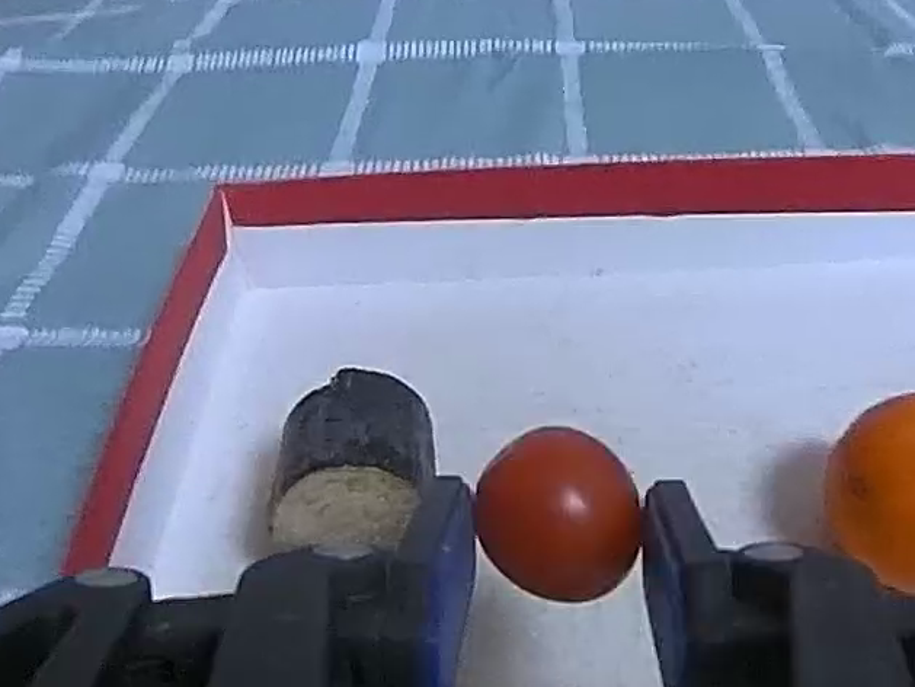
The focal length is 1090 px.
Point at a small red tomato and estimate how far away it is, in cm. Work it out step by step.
Location: (557, 511)
Endpoints: (502, 573), (618, 457)
Size in pixels = sqrt((618 - 502)^2 + (573 - 457)^2) = 164 px
Real size ≈ 2.3 cm
Distance from the camera = focal length * real size / size in pixels = 1090 * 2.3 / 164 = 15.3 cm
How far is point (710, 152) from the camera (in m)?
0.399
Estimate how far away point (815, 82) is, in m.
0.456
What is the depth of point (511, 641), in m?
0.207
